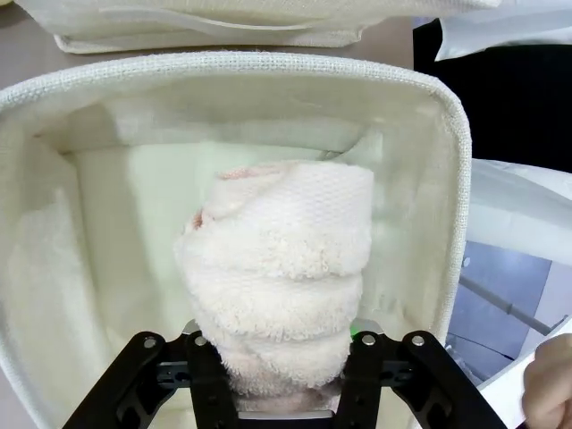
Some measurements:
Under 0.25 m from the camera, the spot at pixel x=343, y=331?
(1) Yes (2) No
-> 1
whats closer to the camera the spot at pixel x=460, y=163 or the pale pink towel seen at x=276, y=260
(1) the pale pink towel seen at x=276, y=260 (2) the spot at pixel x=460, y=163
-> 1
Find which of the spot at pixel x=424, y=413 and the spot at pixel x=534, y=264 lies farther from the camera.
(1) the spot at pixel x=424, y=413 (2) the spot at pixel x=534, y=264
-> 2
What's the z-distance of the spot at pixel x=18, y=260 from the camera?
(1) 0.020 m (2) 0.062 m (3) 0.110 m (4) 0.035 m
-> 3
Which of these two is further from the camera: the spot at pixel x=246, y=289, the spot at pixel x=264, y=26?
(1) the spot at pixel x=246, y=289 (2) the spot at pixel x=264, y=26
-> 2
